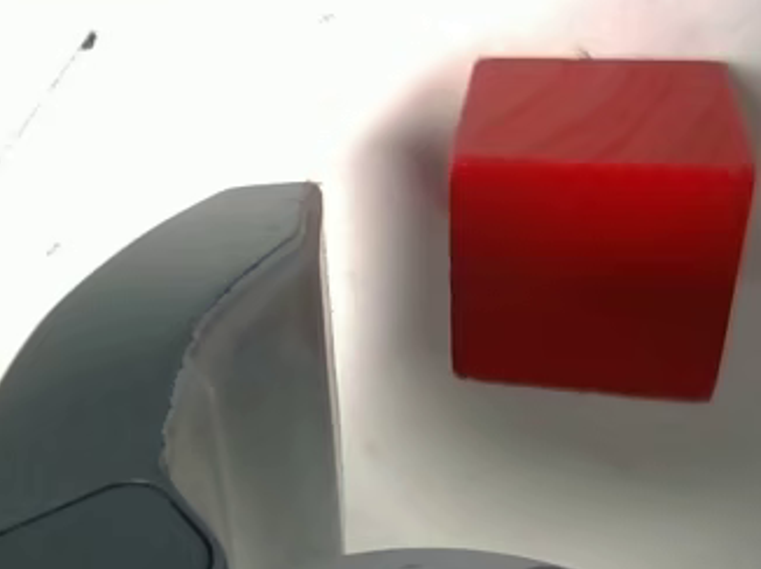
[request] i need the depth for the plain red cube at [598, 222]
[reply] Close to 12.4 centimetres.
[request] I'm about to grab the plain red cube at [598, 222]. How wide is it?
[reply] It measures about 3.9 centimetres.
